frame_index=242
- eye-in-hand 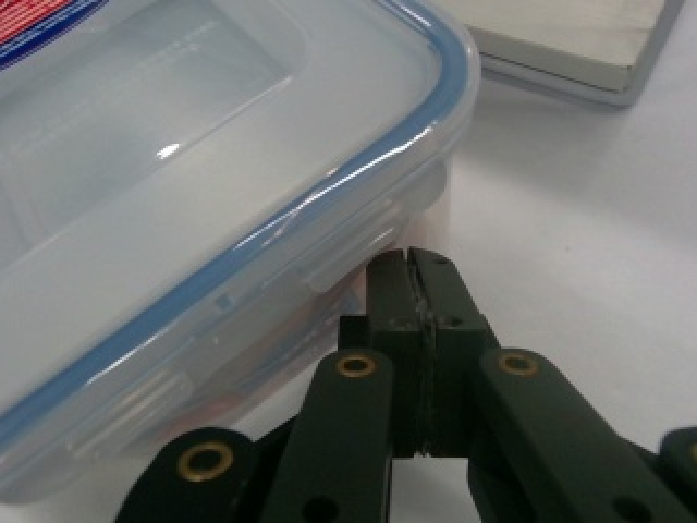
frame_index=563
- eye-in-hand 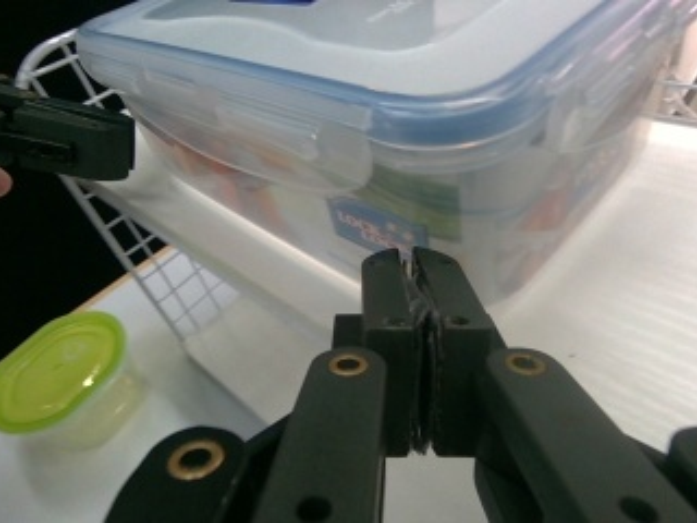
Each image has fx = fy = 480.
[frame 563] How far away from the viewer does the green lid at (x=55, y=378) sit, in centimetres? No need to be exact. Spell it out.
Thirty-five centimetres.
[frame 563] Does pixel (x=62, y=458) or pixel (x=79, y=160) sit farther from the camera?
Pixel (x=62, y=458).
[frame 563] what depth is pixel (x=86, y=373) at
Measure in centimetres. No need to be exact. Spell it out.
Thirty-five centimetres.
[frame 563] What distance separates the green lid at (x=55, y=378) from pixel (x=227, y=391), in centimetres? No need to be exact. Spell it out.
Twelve centimetres.
